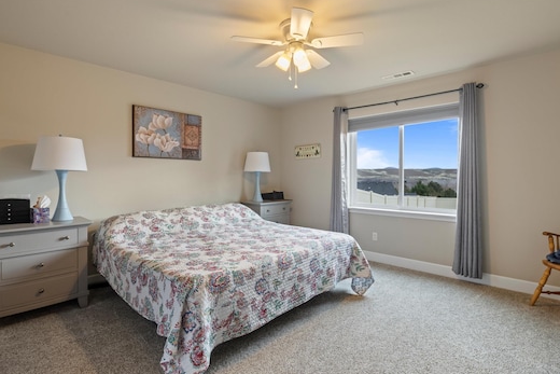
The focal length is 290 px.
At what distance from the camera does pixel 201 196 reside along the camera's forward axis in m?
4.00

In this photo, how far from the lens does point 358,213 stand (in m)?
4.19

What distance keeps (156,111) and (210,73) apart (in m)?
0.81

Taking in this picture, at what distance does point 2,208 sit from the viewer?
239cm

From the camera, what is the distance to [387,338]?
215cm

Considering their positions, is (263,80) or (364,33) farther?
(263,80)

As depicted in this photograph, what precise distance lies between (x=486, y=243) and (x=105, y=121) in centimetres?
429

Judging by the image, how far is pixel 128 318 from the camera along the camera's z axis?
2421 millimetres

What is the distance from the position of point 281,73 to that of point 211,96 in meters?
1.22

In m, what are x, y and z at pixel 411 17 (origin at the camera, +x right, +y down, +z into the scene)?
(0.96, -1.24, 2.14)

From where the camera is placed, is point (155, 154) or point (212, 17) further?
point (155, 154)

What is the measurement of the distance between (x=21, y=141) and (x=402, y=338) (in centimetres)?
361

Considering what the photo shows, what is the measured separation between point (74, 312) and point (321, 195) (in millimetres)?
3226

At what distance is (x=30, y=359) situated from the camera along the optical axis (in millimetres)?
1872

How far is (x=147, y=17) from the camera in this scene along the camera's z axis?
2120 millimetres

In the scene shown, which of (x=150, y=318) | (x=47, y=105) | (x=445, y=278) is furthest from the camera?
(x=445, y=278)

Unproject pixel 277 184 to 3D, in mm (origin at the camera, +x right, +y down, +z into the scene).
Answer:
(-50, -44, 4985)

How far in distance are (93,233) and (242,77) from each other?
2.34 m

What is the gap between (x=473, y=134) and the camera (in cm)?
312

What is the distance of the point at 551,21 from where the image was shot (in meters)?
2.20

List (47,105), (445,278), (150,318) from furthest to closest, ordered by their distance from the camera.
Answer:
(445,278) > (47,105) > (150,318)

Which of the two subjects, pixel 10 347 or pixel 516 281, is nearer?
pixel 10 347

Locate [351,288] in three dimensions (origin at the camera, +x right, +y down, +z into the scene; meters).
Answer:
(0.72, 1.02, 3.01)
